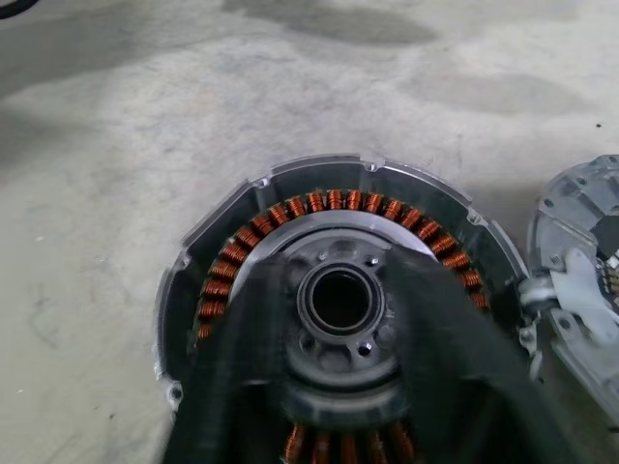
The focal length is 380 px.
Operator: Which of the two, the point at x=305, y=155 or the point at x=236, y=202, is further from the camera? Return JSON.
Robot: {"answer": "point at x=305, y=155"}
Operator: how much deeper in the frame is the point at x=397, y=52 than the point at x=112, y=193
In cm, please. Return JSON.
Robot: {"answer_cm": 3.0}
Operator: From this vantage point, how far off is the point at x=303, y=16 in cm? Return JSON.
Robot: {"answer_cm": 20.3}
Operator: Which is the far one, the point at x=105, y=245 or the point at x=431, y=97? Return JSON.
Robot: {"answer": "point at x=431, y=97"}
